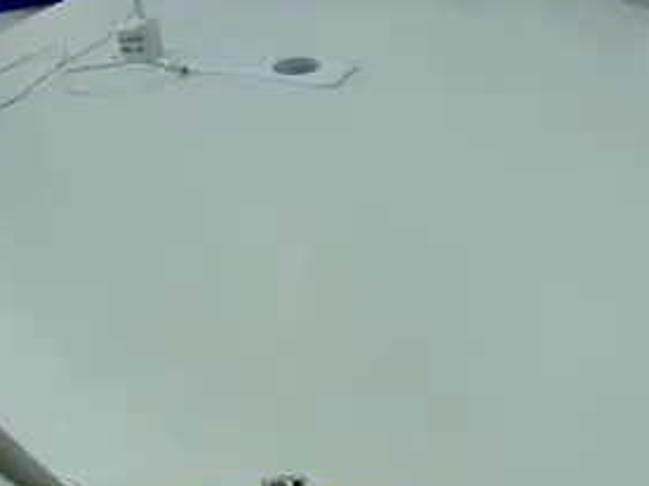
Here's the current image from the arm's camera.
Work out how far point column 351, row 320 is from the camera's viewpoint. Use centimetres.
It's roughly 19.7 cm from the lens.

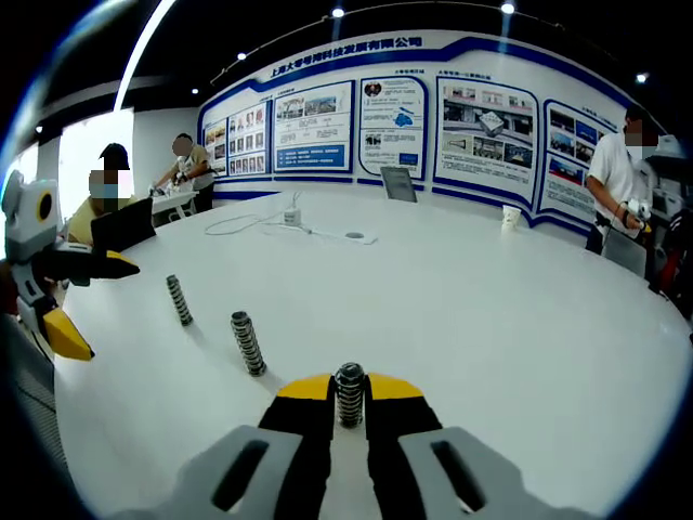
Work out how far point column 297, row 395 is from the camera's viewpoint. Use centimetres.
It's roughly 7.5 cm from the lens.

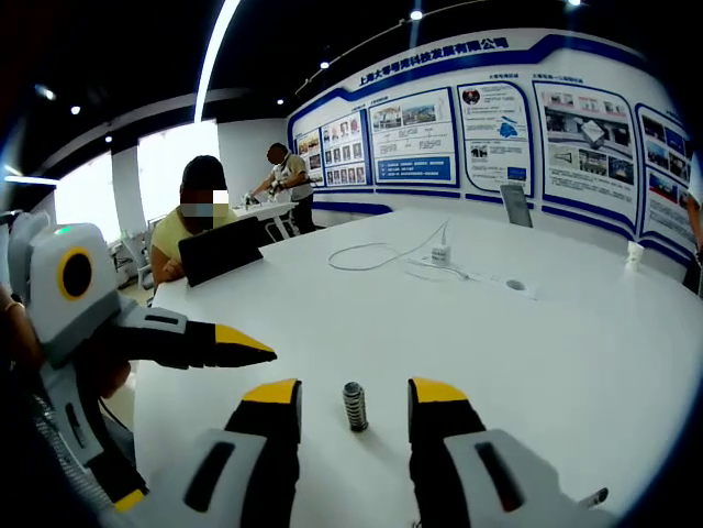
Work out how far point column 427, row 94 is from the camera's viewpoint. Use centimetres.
It's roughly 178.5 cm from the lens.

